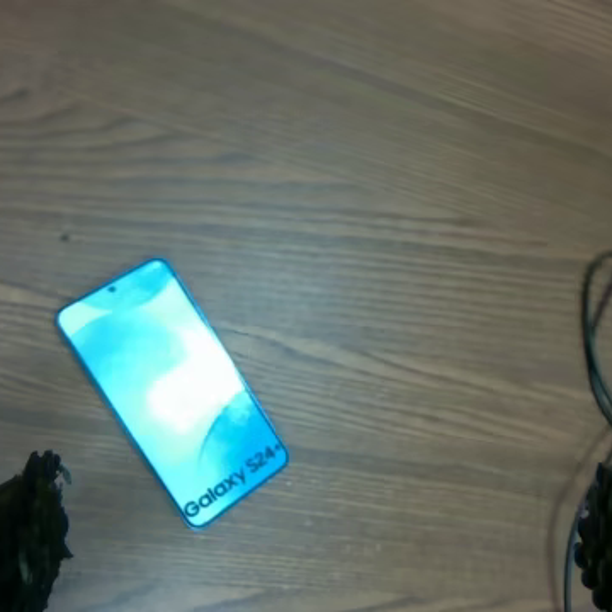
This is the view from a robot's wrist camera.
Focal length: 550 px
Operator: Could you tell me how far to the left or right the phone at (147, 345) is from the fingers? Reply in plain English.
Robot: 113 millimeters to the left, roughly.
Operator: How far ahead, along the approach direction, is the phone at (147, 345) from the gripper fingers? Reply in plain English.
Robot: 223 millimeters from the fingertips.
